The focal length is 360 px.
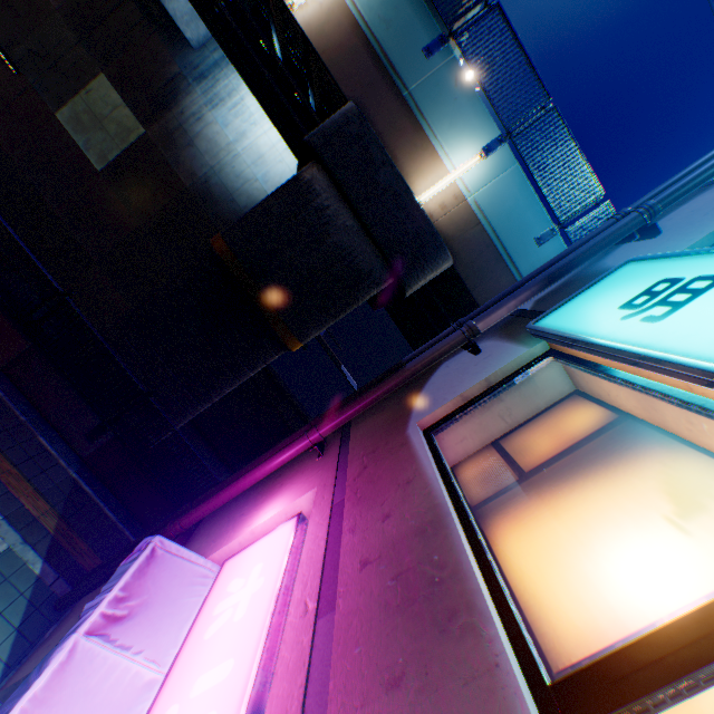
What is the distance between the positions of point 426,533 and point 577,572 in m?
0.93

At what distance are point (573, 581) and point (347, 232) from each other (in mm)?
7587

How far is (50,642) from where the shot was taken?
5.26 meters

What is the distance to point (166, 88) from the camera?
16.4 m

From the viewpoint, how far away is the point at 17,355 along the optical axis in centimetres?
734

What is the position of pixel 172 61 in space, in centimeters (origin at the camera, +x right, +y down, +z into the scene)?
(-836, -1335, 1616)

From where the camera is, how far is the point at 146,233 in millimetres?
17562

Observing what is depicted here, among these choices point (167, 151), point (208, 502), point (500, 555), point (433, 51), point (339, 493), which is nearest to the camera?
point (500, 555)

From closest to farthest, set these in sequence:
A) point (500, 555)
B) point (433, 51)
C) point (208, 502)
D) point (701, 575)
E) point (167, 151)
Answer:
point (701, 575) < point (500, 555) < point (208, 502) < point (433, 51) < point (167, 151)

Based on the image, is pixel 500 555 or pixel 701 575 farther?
pixel 500 555

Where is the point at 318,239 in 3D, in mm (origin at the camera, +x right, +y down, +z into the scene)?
(-895, -2738, 8305)

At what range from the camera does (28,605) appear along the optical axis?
221 inches

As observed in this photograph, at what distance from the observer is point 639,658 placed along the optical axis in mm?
1295

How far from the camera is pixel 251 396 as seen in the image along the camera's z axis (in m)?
21.3

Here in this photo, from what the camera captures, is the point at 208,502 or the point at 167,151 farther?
the point at 167,151

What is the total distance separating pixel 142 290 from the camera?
18078 mm

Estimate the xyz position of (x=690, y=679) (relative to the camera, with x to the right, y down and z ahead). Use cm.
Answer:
(111, 108, 119)

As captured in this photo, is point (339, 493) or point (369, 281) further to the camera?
point (369, 281)

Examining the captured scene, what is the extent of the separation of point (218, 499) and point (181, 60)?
19.9 meters

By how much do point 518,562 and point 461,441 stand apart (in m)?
1.60

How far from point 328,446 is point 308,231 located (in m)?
5.30

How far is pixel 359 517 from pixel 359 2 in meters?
10.6

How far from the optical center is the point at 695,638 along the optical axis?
1.25 m
